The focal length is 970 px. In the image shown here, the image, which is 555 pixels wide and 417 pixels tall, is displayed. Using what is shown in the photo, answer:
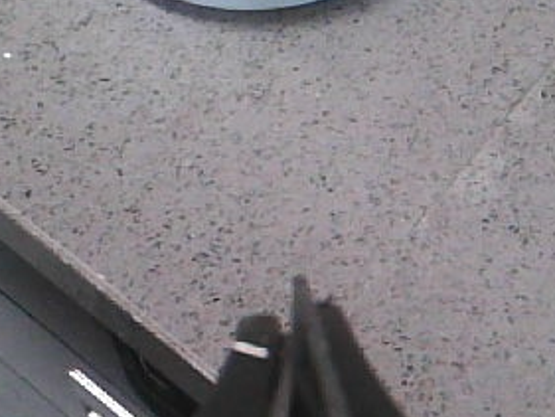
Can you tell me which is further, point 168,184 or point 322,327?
point 168,184

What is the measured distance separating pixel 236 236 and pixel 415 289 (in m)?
0.068

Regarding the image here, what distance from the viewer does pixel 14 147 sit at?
37.6cm

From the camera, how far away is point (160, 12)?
41.3 cm

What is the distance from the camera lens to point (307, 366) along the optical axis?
0.099 m

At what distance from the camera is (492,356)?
34.2 centimetres

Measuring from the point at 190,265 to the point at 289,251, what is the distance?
0.036 metres

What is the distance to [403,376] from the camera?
1.108 feet

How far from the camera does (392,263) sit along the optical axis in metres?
0.358

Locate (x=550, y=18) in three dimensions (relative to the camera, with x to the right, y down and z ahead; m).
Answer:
(0.119, -0.083, 0.419)

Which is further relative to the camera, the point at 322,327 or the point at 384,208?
the point at 384,208

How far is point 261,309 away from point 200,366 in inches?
1.15

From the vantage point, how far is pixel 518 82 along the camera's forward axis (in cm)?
40.1

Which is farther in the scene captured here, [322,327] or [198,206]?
[198,206]

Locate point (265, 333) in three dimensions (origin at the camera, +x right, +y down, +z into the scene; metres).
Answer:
(-0.001, 0.014, 0.111)

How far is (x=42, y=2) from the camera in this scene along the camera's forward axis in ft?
1.355

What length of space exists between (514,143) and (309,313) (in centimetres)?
29.1

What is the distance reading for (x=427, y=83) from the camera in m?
0.399

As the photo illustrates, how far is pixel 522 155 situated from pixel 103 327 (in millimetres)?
184

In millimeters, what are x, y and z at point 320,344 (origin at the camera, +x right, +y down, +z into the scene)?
(5, 14, 104)

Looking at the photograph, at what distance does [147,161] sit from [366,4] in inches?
4.78
